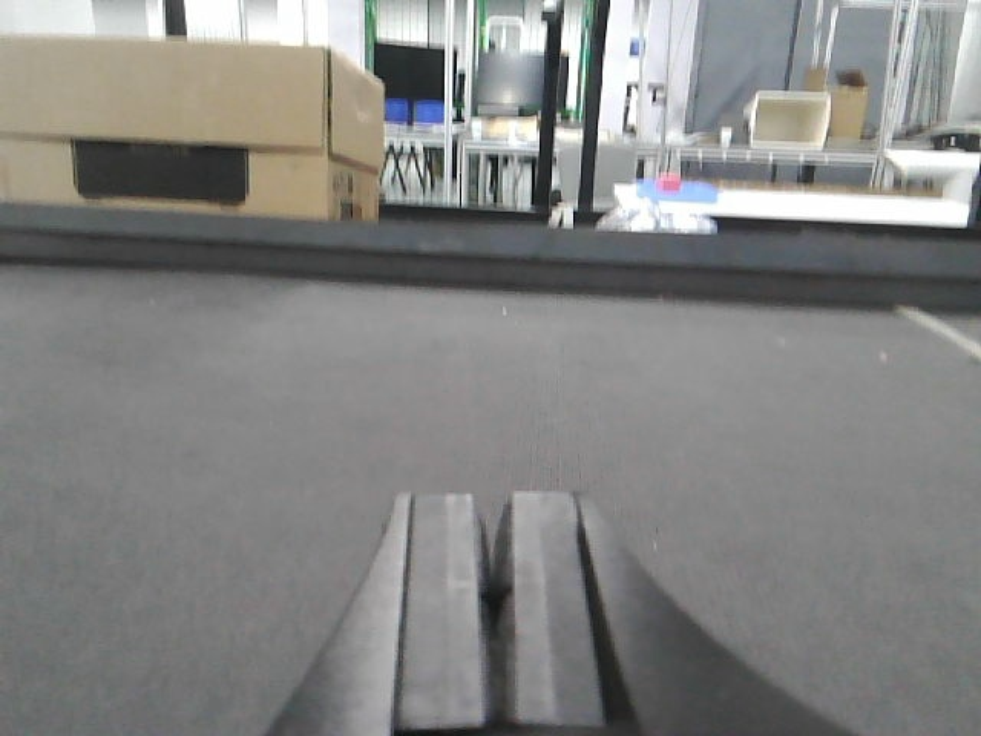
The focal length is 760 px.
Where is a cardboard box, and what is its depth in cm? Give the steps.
Position in the image: (172, 123)
Opposite edges: (185, 210), (194, 43)
Span in the image = √((194 - 185)² + (210 - 43)²) = 167 px
Physical span ≈ 21.2 cm
Depth = focal length · physical span / span in the image = 760 · 21.2 / 167 = 96.5 cm
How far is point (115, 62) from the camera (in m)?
0.98
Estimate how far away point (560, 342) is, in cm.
77.7
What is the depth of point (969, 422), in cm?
60.8
